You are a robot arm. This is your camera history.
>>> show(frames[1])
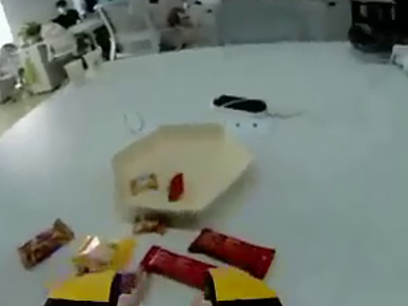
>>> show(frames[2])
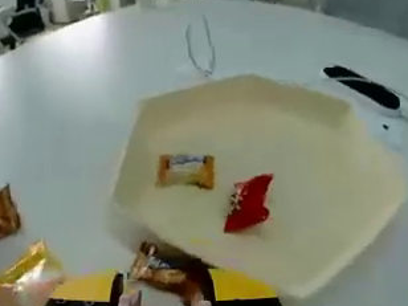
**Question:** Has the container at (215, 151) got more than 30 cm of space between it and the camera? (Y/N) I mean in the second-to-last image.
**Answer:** Y.

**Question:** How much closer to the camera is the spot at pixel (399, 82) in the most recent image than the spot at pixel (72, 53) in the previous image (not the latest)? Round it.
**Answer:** 279 cm.

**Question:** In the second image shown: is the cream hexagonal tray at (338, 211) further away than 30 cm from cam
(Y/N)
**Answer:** N.

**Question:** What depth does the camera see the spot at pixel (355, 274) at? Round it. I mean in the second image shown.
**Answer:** Approximately 15 cm.

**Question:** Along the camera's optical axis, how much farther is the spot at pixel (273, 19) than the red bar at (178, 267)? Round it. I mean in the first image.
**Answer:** Approximately 70 cm.

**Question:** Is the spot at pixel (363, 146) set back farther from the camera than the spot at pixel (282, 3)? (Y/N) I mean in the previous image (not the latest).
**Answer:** N.

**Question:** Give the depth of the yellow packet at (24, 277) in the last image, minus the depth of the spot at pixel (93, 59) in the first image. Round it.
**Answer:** -87 cm.

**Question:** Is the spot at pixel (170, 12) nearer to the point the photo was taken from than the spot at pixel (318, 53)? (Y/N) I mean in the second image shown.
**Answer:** N.

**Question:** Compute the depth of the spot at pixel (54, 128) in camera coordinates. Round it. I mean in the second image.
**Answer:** Approximately 26 cm.

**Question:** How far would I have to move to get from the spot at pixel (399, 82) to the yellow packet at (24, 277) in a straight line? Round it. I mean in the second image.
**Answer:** Approximately 52 cm.

